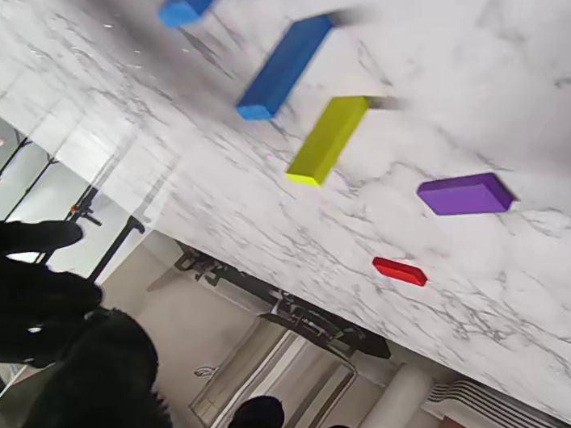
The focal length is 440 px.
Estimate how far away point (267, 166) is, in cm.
32.3
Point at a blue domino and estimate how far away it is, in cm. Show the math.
Location: (263, 98)
Edge pixels: (249, 119), (318, 15)
Span in the image = sqrt((318 - 249)^2 + (119 - 15)^2) = 125 px
True span ≈ 4.6 cm
Depth = focal length * true span / span in the image = 440 * 4.6 / 125 = 16.2 cm
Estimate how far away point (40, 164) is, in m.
4.327
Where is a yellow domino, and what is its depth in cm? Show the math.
Location: (324, 144)
Edge pixels: (301, 183), (354, 96)
Span in the image = sqrt((354 - 301)^2 + (183 - 96)^2) = 102 px
True span ≈ 4.6 cm
Depth = focal length * true span / span in the image = 440 * 4.6 / 102 = 19.8 cm
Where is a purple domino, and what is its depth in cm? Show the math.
Location: (468, 195)
Edge pixels: (420, 196), (510, 192)
Span in the image = sqrt((510 - 420)^2 + (196 - 192)^2) = 90 px
True span ≈ 4.3 cm
Depth = focal length * true span / span in the image = 440 * 4.3 / 90 = 21.0 cm
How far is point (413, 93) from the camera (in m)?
0.171
